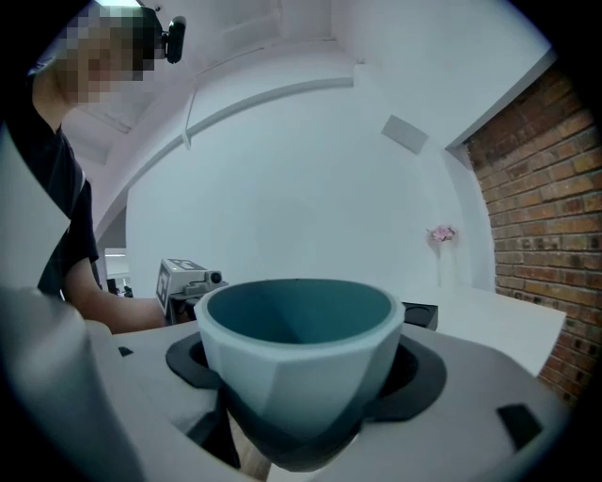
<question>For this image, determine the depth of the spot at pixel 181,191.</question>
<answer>Its depth is about 0.71m.</answer>
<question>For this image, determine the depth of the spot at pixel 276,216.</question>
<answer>Its depth is about 0.64m.</answer>
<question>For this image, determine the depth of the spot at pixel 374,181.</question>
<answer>Its depth is about 0.59m.</answer>
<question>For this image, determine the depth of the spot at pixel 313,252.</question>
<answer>Its depth is about 0.62m.</answer>
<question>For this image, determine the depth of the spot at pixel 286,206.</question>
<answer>Its depth is about 0.63m.</answer>
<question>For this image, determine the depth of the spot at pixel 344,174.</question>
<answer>Its depth is about 0.60m.</answer>
